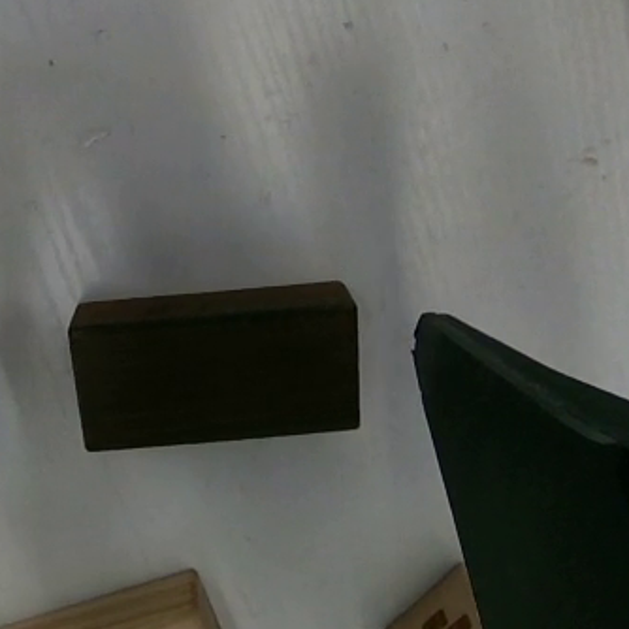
gap fingertips the dark brown block at pixel (241, 362)	14mm
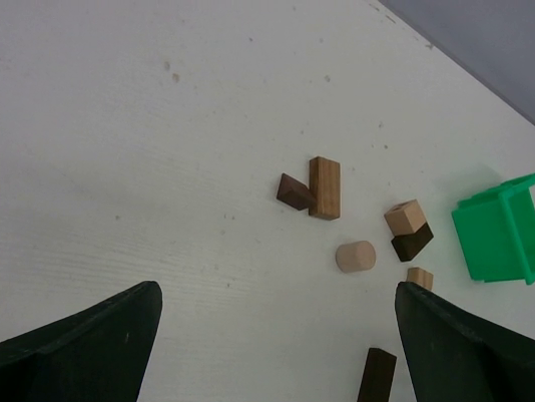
gap fingertips the brown rectangular block at pixel (324, 169)	264mm
